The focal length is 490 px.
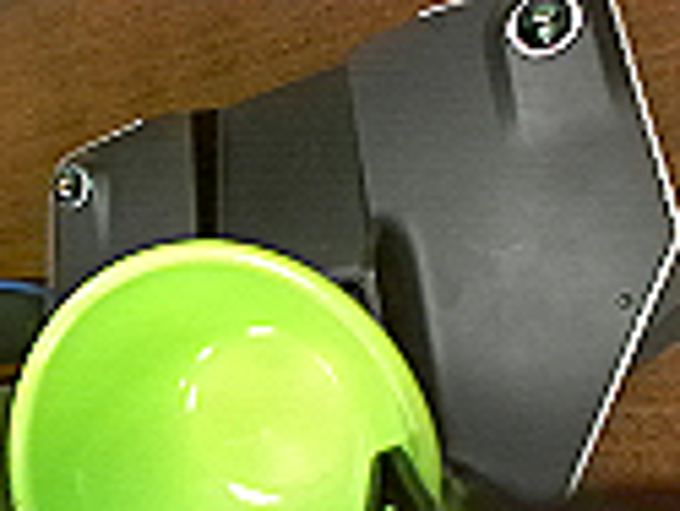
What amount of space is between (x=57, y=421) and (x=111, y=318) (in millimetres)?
34

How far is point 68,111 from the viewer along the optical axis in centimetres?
93.4

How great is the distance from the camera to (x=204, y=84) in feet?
2.644

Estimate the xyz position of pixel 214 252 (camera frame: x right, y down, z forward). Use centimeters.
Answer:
(-3.6, -0.1, 14.1)

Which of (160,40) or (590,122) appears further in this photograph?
(160,40)

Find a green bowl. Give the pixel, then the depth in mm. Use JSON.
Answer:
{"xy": [220, 388], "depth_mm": 165}

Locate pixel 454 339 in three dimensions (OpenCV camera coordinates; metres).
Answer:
(0.091, 0.067, 0.390)

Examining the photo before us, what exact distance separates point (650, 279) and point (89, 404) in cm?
35.7

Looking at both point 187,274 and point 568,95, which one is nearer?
point 187,274

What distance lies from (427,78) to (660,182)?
0.205 m

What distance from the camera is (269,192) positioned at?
53.1cm

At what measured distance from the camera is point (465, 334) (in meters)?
0.388

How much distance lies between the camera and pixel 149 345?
15.7cm

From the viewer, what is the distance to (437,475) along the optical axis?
0.132 m

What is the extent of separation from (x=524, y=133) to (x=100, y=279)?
0.354m

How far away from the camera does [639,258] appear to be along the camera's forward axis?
353 millimetres

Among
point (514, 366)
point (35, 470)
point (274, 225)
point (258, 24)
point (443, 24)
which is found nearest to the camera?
point (35, 470)

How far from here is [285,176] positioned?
0.526 m
